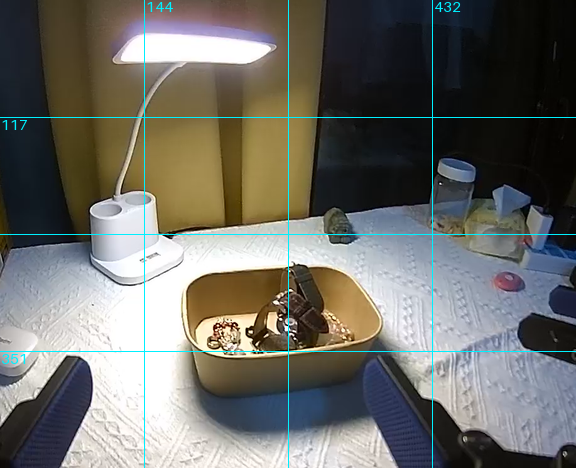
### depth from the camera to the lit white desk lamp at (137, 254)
Roughly 0.456 m.

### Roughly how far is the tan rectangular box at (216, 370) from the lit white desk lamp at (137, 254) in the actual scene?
approx 0.239 m

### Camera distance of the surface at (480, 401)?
That's 0.306 m.

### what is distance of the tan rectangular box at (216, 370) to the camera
The camera is 0.275 m from the tan rectangular box at (216, 370).

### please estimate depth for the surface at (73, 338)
0.324 m.

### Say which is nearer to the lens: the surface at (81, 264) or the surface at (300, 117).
The closer one is the surface at (81, 264).

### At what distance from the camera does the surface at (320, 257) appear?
Depth: 0.516 m.

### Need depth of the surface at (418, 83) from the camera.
The depth is 0.655 m.

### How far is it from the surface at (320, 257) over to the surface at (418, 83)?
Approximately 0.397 m.

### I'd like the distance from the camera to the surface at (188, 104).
0.473 m, roughly.

